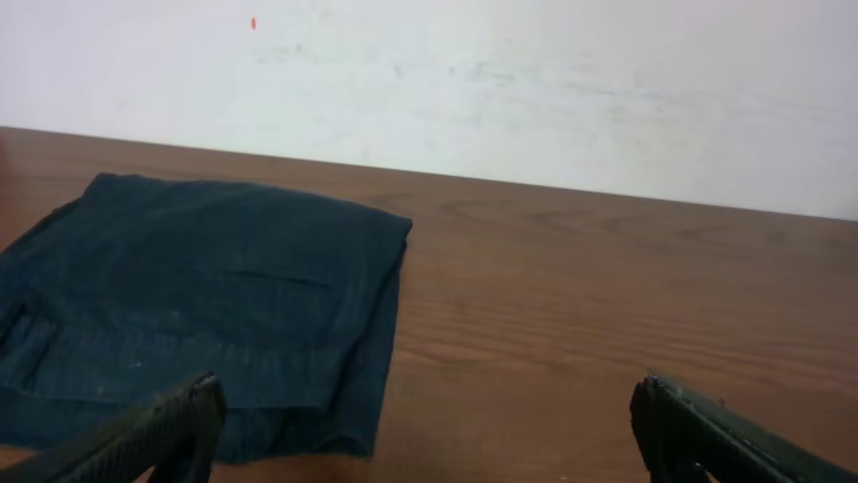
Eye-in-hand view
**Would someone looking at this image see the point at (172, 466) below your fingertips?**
Yes.

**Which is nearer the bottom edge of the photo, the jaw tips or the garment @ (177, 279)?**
The jaw tips.

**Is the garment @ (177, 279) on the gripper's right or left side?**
Left.

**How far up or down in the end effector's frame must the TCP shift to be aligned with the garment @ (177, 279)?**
Down 80 millimeters.

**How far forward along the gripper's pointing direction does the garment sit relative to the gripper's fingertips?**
182 millimeters.

